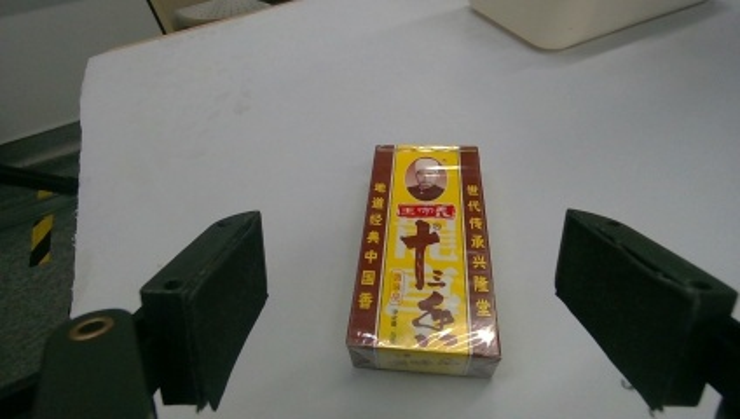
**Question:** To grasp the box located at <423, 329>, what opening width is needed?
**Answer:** 6 centimeters.

